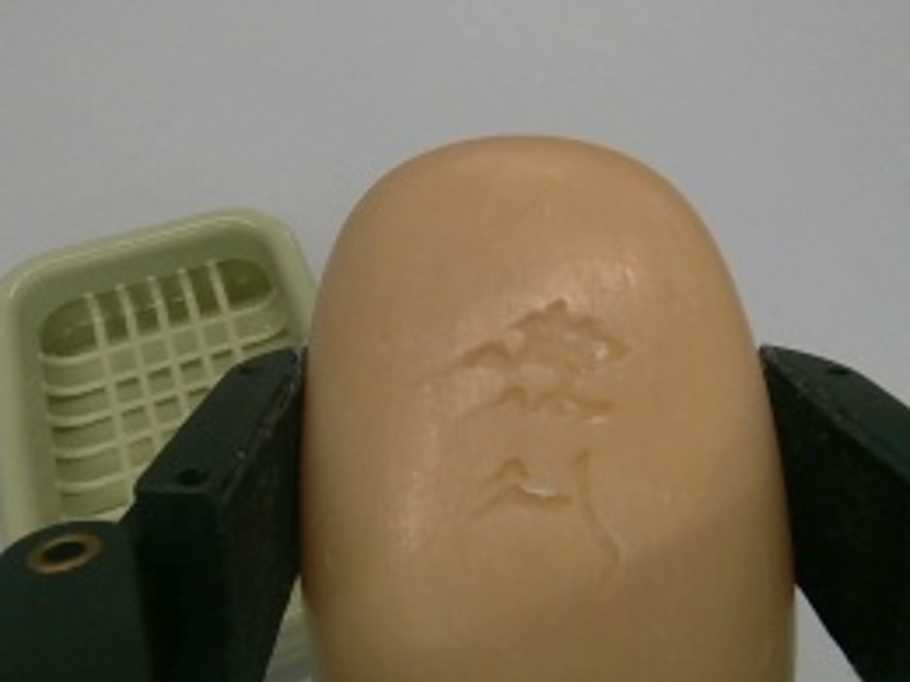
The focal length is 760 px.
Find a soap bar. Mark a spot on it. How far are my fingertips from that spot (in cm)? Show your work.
Where the fingertips would meet: at (520, 407), depth ~ 11.4 cm
Soap bar: at (551, 585), depth ~ 7.3 cm
Ahead = object depth - fingertip depth = 7.3 - 11.4 = -4.1 cm
Right of the fingertips ~ 0.0 cm
Down from the fingertips ~ 1.4 cm
Total distance = sqrt(ahead**2 + right**2 + down**2) = sqrt((-4.1)**2 + 0.0**2 + 1.4**2) = 4.3 cm
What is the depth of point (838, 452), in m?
0.079
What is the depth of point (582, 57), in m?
0.313
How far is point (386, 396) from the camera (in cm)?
8.2
